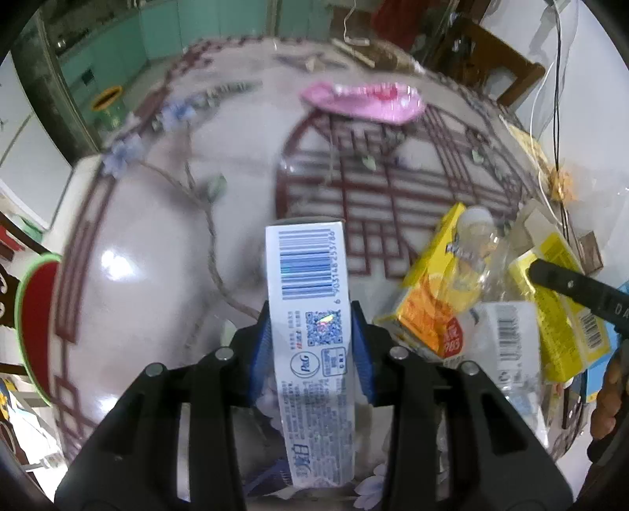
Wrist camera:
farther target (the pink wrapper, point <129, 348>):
the pink wrapper
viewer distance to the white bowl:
not found
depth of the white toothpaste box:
0.102 meters
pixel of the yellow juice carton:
<428, 298>
